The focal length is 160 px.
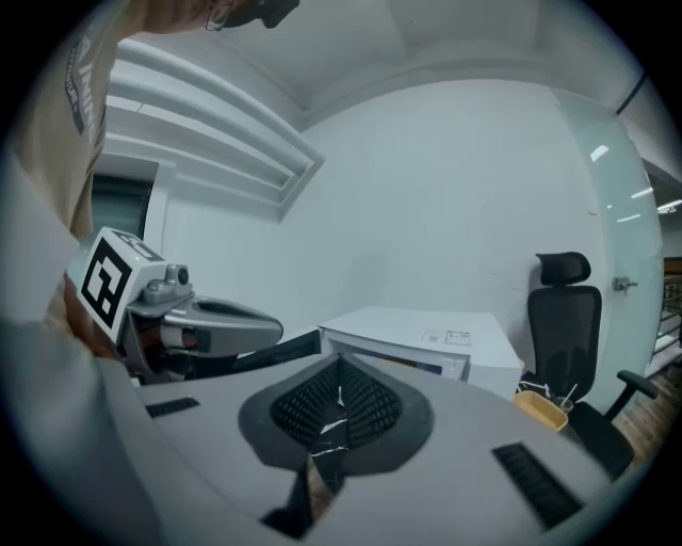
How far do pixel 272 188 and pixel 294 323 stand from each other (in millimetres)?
1223

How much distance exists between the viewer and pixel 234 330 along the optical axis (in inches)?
4.21

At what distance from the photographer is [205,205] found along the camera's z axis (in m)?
0.862

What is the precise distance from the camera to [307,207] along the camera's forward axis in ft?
3.952

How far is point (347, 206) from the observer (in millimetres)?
1023

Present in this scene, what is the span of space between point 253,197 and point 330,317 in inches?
44.76

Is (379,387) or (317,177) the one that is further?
(317,177)

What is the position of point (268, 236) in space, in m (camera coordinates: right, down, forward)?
(-0.636, -0.300, 1.281)

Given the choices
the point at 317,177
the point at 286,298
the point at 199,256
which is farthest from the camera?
the point at 286,298

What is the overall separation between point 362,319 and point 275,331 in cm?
35.7

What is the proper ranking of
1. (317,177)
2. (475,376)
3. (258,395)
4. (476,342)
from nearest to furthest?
1. (258,395)
2. (475,376)
3. (476,342)
4. (317,177)

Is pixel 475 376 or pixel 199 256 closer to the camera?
pixel 475 376

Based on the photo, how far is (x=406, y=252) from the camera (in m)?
0.849

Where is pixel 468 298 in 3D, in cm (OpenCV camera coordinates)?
(64.1, 13.6, 69.3)

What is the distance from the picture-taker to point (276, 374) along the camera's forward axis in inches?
2.77

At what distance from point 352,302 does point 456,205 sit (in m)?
0.825

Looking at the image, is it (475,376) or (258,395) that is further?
(475,376)

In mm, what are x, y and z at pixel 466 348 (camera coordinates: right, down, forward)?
(217, 135, 226)

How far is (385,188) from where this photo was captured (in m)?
0.895

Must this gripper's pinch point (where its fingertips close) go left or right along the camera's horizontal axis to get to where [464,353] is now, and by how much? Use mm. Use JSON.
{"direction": "right", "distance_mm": 208}

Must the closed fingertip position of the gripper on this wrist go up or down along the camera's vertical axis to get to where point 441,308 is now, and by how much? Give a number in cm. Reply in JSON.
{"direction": "down", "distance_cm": 14.5}

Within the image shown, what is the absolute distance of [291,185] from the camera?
1300mm

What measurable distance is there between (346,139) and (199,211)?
3.866 feet

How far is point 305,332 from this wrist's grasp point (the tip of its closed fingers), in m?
0.297

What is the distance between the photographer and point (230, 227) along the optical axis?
40.27 inches

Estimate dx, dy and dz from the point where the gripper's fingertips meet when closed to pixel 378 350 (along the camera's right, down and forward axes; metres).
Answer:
(0.082, 0.112, 0.205)

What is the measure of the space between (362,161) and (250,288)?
1.235 m
